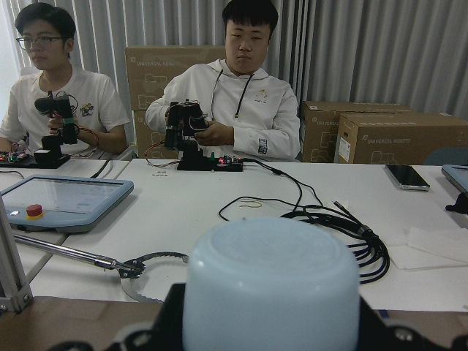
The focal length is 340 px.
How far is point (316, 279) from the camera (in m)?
0.099
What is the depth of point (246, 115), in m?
1.336
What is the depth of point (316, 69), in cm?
310.8
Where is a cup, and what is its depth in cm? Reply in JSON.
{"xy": [270, 285], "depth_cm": 9.6}
